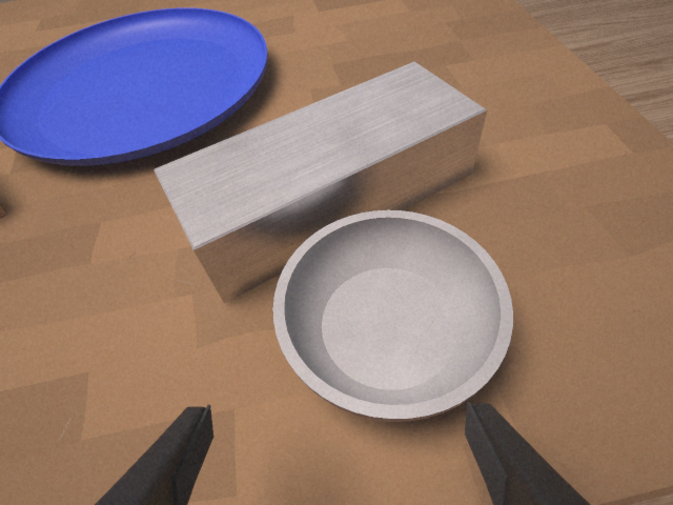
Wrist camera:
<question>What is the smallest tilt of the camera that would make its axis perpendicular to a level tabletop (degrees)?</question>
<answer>37°</answer>
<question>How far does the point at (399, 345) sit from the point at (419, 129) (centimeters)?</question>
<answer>9.7cm</answer>
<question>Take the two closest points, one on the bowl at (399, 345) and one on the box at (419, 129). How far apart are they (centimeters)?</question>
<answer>0.8cm</answer>
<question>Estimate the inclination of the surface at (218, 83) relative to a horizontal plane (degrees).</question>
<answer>0°</answer>
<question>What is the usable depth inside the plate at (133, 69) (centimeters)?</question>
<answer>1.5cm</answer>
